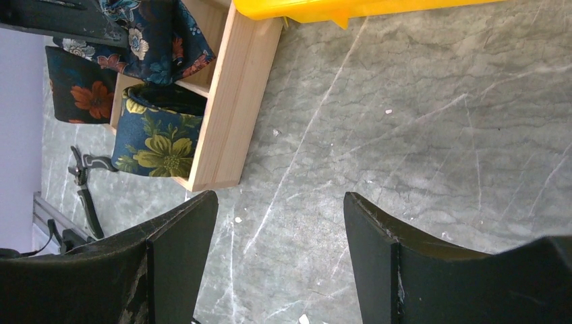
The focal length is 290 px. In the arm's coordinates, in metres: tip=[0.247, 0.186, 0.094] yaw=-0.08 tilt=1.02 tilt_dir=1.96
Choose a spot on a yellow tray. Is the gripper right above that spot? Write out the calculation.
Yellow tray: at (320, 13)
Where the gripper would land: (351, 185)
Gap right in the picture: about -0.011 m
Gap up in the picture: about 0.120 m
Picture right, in the arm's axes = (cos(yaw), sin(yaw)) = (cos(-0.08), sin(-0.08)) = (0.997, -0.080)
Picture up, in the arm's axes = (-sin(yaw), cos(yaw)) = (0.080, 0.997)
Move = gap right * picture right + gap up * picture up = -0.011 * (0.997, -0.080) + 0.120 * (0.080, 0.997) = (-0.001, 0.121) m
Goal = tip + move = (0.247, 0.186) + (-0.001, 0.121) = (0.246, 0.307) m
Length of the move = sqrt((-0.001)^2 + 0.121^2) = 0.121 m
Lined up (within 0.02 m)? 0.121 >= 0.02, so no
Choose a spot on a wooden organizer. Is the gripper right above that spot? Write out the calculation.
Wooden organizer: at (229, 82)
Where the gripper would land: (351, 185)
Gap right in the picture: about -0.085 m
Gap up in the picture: about 0.080 m
Picture right, in the arm's axes = (cos(yaw), sin(yaw)) = (cos(-0.08), sin(-0.08)) = (0.997, -0.080)
Picture up, in the arm's axes = (-sin(yaw), cos(yaw)) = (0.080, 0.997)
Move = gap right * picture right + gap up * picture up = -0.085 * (0.997, -0.080) + 0.080 * (0.080, 0.997) = (-0.078, 0.087) m
Goal = tip + move = (0.247, 0.186) + (-0.078, 0.087) = (0.169, 0.273) m
Length of the move = sqrt((-0.078)^2 + 0.087^2) = 0.117 m
Lined up (within 0.02 m)? 0.117 >= 0.02, so no
